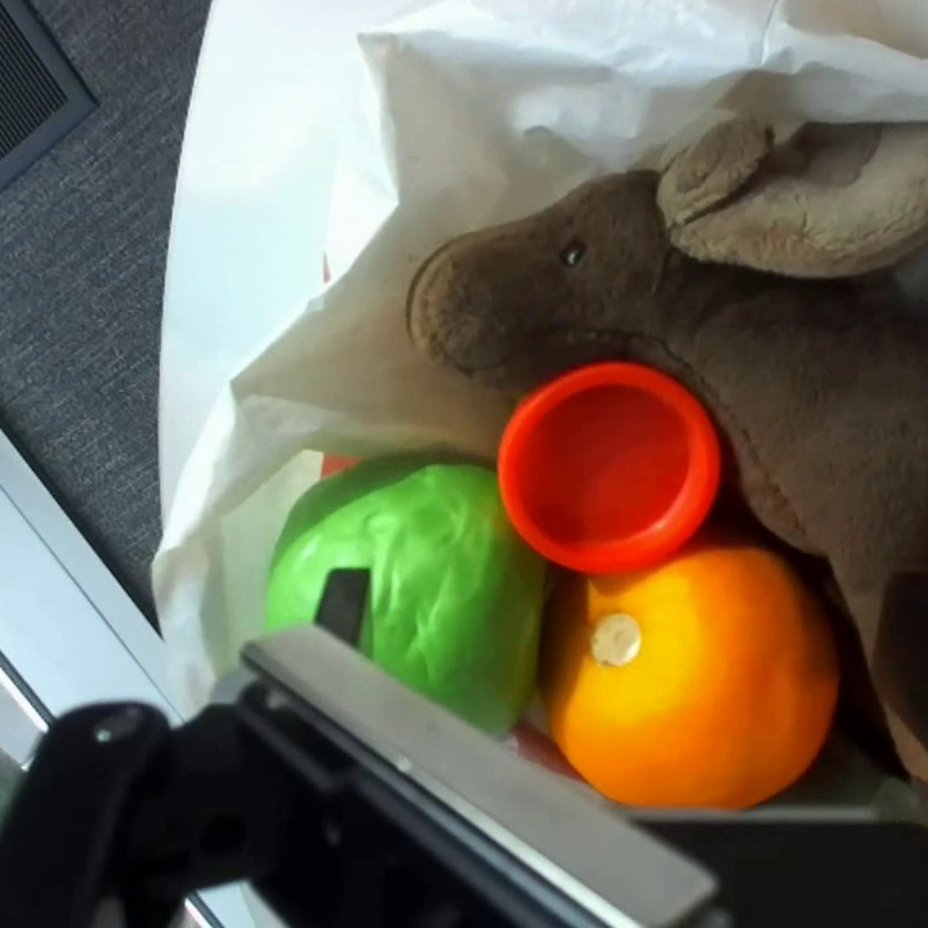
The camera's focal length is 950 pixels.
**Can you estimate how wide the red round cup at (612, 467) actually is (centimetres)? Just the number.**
5.0

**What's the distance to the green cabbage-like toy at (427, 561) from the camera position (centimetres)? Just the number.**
22.2

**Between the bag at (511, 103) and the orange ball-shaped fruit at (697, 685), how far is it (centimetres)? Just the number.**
13.7

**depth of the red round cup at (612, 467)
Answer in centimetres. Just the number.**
22.2

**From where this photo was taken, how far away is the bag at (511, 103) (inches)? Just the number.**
8.0

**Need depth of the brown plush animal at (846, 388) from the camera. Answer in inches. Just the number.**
8.0

